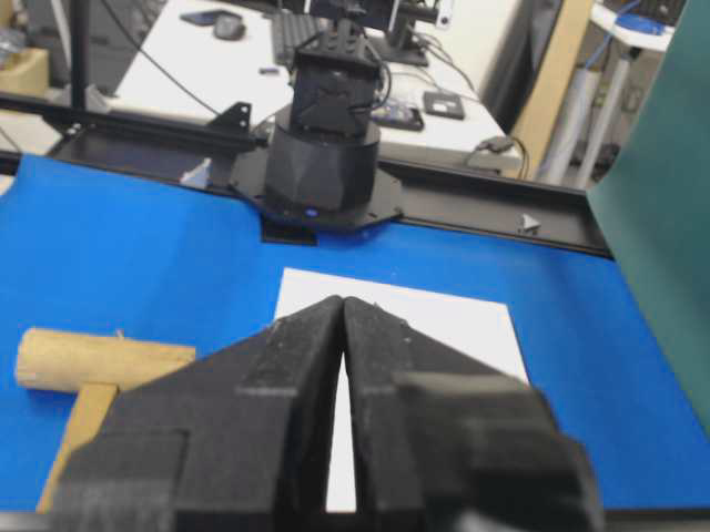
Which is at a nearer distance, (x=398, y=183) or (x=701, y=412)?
(x=701, y=412)

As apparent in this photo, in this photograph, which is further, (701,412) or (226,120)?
(226,120)

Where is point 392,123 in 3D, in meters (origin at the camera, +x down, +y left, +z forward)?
(-0.251, -0.069, 1.182)

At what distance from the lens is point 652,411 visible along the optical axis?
2.049 ft

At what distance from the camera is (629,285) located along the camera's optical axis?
2.669 feet

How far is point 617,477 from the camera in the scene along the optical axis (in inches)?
21.50

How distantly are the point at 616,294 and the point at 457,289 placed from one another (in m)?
0.191

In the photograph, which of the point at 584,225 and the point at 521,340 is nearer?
the point at 521,340

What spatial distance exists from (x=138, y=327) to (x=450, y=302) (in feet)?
0.971

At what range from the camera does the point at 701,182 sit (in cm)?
68.9

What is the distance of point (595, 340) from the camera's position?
0.707 metres

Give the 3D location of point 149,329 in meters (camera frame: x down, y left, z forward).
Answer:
(0.044, 0.167, 0.600)

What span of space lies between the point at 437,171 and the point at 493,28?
3.618 ft

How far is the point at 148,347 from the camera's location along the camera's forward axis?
1.700ft

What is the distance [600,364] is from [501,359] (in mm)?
106

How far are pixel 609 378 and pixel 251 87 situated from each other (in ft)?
2.690

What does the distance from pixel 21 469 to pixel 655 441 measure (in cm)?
47.7

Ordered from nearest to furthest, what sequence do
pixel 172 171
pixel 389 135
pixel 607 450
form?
1. pixel 607 450
2. pixel 172 171
3. pixel 389 135

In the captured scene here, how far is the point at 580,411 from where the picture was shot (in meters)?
0.607

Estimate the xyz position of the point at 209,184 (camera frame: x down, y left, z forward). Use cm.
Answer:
(-10.7, 16.4, 83.7)

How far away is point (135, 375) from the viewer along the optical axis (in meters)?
0.505

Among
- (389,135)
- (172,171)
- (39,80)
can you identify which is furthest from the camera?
(39,80)

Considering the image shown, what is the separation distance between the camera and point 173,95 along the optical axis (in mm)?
1124
